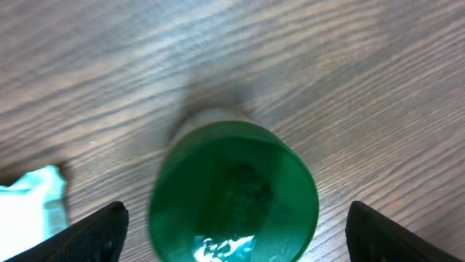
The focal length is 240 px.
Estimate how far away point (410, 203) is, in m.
0.20
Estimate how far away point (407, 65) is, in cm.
17.5
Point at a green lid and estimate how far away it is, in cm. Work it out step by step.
Pixel: (235, 204)
Opposite edges: (154, 191), (316, 191)
Span in pixels = 316 - 154 = 162 px
Physical span ≈ 6.1 cm
Distance from the camera = focal length · physical span / span in pixels = 240 · 6.1 / 162 = 9.0 cm
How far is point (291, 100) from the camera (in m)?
0.17
